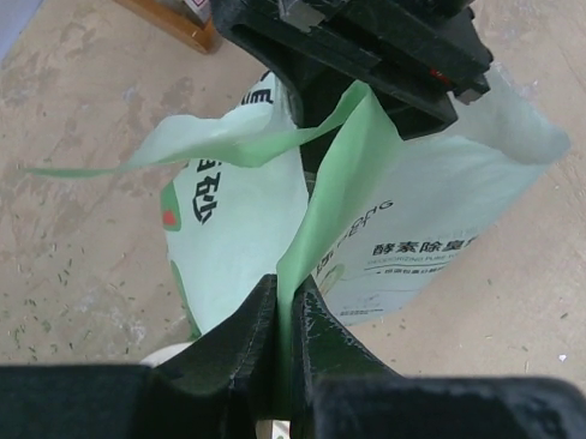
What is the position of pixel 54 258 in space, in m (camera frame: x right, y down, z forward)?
(-0.232, 0.038, 0.464)

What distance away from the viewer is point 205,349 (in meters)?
0.09

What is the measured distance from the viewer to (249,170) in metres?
0.23

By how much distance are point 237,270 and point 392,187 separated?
0.272 feet

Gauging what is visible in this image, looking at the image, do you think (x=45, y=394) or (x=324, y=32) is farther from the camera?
(x=324, y=32)

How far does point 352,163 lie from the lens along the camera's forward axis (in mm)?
138

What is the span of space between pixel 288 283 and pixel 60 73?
1.481ft

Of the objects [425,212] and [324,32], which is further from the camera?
[425,212]

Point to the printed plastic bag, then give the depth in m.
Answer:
[428, 226], 0.229 m

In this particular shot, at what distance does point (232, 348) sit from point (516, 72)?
414 millimetres

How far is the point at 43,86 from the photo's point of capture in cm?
47.9

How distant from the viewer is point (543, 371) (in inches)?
15.25

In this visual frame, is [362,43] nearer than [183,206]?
Yes

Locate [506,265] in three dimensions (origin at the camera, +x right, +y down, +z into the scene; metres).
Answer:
(0.185, 0.040, 0.398)

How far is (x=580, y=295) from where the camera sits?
38.6cm

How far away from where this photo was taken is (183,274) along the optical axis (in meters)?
0.26

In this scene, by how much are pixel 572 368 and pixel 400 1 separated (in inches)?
15.13

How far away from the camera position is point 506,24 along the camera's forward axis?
0.41 meters
